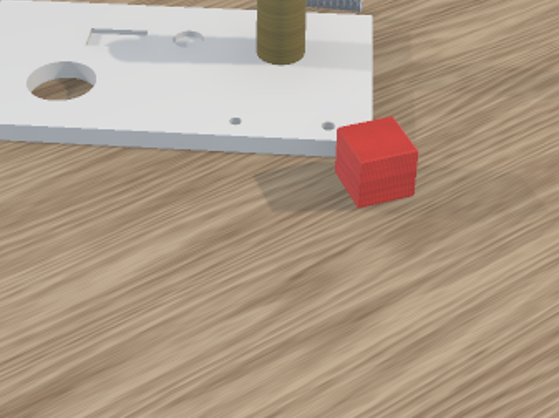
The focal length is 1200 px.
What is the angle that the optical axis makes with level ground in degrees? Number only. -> 41
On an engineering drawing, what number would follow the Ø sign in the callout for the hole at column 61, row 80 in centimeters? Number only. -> 4
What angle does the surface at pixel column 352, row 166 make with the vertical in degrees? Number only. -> 1
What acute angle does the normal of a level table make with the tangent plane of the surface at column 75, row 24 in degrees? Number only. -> 90
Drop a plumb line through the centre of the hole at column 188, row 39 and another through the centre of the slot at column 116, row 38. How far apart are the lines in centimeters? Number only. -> 4
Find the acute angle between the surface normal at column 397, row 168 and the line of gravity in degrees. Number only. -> 90
